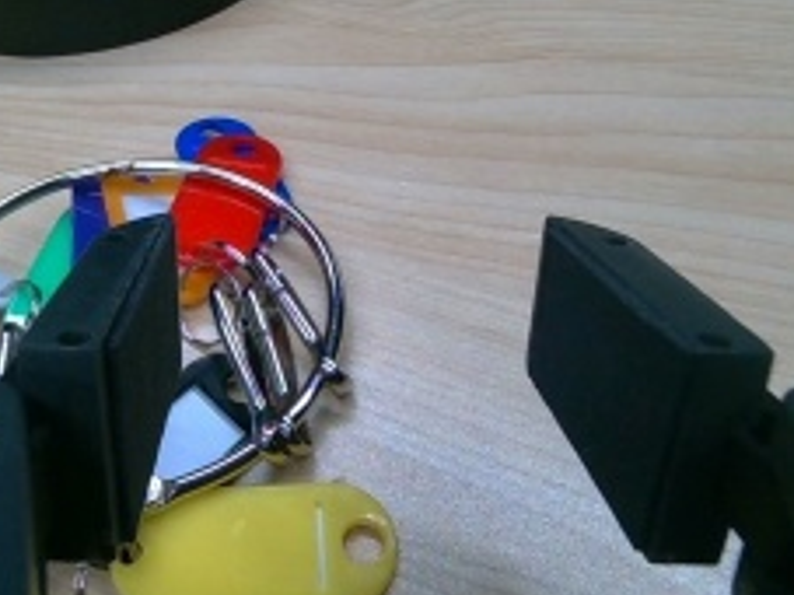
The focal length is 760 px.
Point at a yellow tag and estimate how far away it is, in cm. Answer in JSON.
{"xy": [264, 551], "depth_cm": 12.5}
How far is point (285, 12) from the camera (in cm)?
24.6
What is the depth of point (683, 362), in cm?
6.9
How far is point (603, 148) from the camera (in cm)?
18.7
